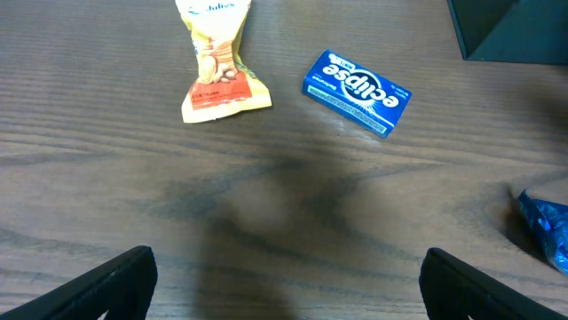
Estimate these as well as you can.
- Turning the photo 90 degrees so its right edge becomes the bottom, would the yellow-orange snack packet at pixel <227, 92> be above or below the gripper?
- Above
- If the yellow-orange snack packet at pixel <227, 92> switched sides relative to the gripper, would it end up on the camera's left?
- No
